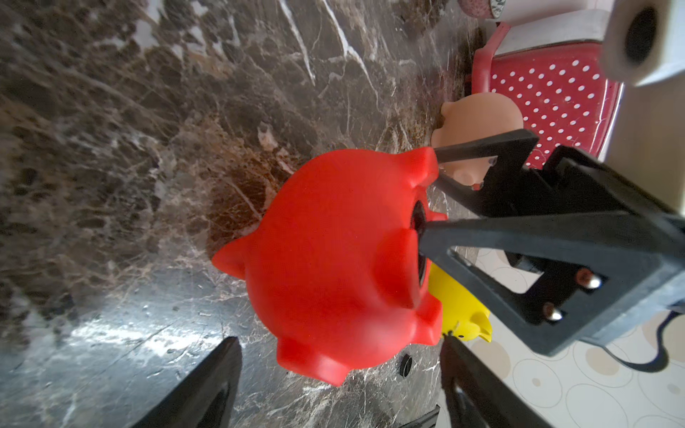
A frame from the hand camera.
### Tell me the distance from the camera to the red plastic piggy bank at pixel (331, 268). Answer in mm. A rough figure will do.
~99 mm

### Within 10 mm, is the end effector aimed at the red plastic piggy bank at pixel (331, 268)?
no

### Find the left/right offset of the yellow piggy bank at pixel (465, 312) relative to the tips of the gripper. Answer in mm. A rough figure will do.
right: 189 mm

